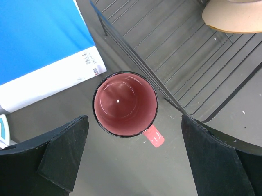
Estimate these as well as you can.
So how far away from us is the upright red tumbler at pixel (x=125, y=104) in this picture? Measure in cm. I'd estimate 31.8 centimetres.
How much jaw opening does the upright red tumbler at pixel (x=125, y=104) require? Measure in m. It's about 0.084 metres across.
